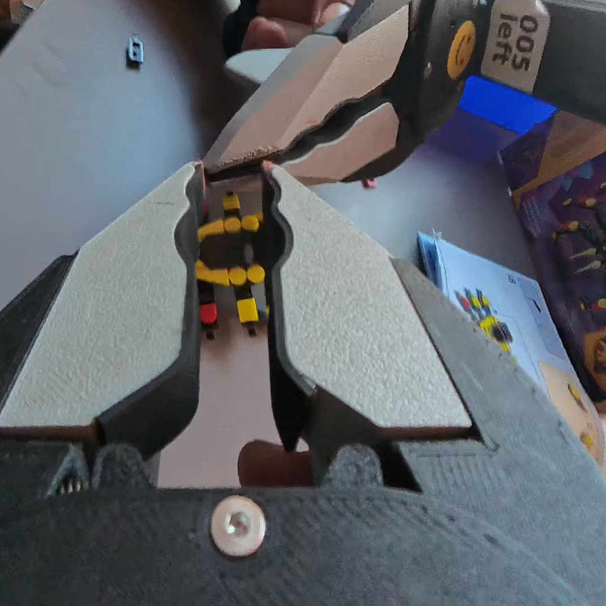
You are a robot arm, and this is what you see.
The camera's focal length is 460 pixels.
Prompt: Which is further into the scene, the instruction booklet at (505, 309) or the black-and-yellow lego assembly at (230, 250)?
Response: the instruction booklet

Prompt: Can you tell how far the spot at (135, 307) is from the camera (millimeters)?
Response: approx. 80 mm

Prompt: Depth reading at the spot at (595, 373) (millimeters)?
Response: approx. 320 mm

Prompt: Compare the depth of the spot at (291, 15) and the spot at (27, 216); which is closer to the camera?
Response: the spot at (27, 216)

